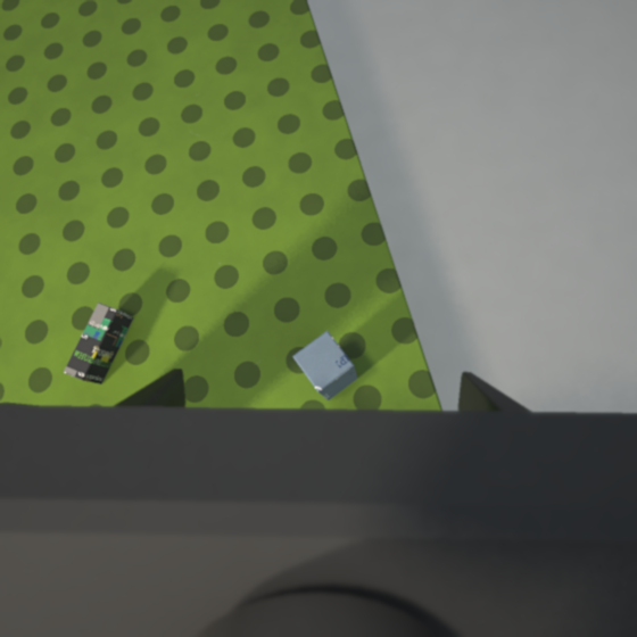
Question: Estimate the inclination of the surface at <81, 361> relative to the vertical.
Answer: Roughly 90°.

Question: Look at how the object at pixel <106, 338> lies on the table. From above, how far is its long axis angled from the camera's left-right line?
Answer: Roughly 69°.

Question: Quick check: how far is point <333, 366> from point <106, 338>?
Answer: Roughly 0.190 m.

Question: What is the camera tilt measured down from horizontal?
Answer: Roughly 73°.

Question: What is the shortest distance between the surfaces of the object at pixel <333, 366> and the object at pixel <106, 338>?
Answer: Roughly 0.154 m.

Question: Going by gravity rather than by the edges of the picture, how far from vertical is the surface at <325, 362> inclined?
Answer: Roughly 90°.

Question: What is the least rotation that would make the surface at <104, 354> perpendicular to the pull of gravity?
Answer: Roughly 90°.

